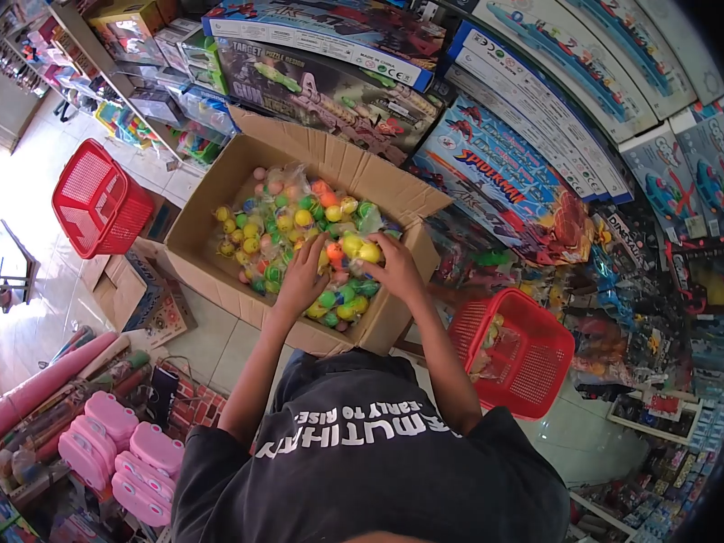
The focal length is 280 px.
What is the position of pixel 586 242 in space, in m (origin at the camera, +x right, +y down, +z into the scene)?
(0.477, -0.060, 0.443)

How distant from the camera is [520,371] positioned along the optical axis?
2.630 feet

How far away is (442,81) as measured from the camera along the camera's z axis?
405mm

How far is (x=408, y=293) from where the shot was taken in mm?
452

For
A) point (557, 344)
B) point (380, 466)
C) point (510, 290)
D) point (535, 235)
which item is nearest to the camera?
point (380, 466)

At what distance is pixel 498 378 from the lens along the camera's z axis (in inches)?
32.16

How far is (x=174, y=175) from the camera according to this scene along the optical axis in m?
1.255

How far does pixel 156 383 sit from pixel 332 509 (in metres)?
1.515

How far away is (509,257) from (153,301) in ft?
4.825

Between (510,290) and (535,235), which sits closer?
(535,235)

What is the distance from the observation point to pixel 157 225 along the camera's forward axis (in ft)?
2.520

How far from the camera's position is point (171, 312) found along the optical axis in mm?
1129

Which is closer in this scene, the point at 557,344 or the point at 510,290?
the point at 510,290

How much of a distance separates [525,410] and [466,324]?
1.158ft

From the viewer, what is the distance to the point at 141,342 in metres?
1.189

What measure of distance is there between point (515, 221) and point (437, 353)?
317 millimetres

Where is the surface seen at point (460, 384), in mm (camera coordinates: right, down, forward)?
(160, 179, 401)

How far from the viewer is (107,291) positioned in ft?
2.834

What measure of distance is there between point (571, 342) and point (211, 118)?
1.349 meters

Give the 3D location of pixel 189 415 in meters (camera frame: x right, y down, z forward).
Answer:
(-0.923, 0.791, 1.151)

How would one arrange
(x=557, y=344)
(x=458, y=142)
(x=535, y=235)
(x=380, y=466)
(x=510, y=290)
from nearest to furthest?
1. (x=380, y=466)
2. (x=458, y=142)
3. (x=535, y=235)
4. (x=510, y=290)
5. (x=557, y=344)

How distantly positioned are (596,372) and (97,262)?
8.603 feet

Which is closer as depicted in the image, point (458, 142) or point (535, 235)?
point (458, 142)
